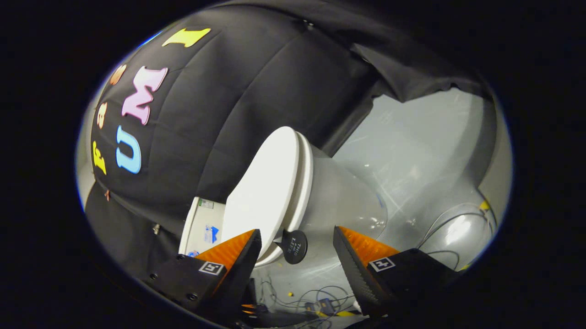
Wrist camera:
Query: From the camera, how far is the point at (375, 73) in meters?
Result: about 0.594 meters
Query: which is deeper the point at (395, 223) or the point at (300, 268)
Result: the point at (300, 268)
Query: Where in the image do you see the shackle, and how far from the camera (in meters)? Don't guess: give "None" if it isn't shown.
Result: None
Query: Find a grey floor and give the pixel. Don't guess: give "None" if it isn't shown.
Result: (421, 150)
